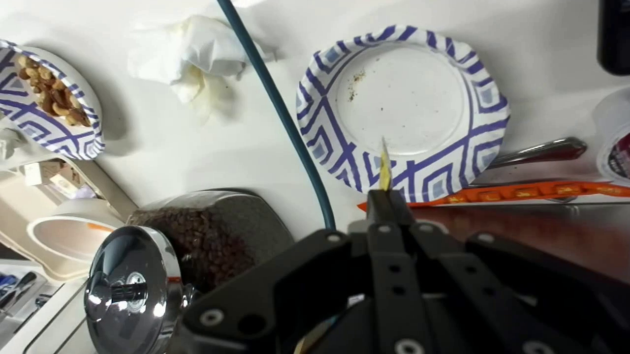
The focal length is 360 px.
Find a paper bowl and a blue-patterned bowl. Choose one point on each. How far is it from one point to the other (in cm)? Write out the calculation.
Paper bowl: pixel (71, 232), depth: about 56.2 cm
Blue-patterned bowl: pixel (399, 85), depth: about 27.8 cm
Difference in the image plane: about 47.3 cm
Depth difference = 56.2 - 27.8 = 28.4 cm
Total distance = sqrt(difference in the image plane^2 + depth difference^2) = sqrt(47.3^2 + 28.4^2) = 55.2 cm
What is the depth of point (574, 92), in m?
0.24
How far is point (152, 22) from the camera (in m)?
0.31
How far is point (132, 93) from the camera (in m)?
0.39
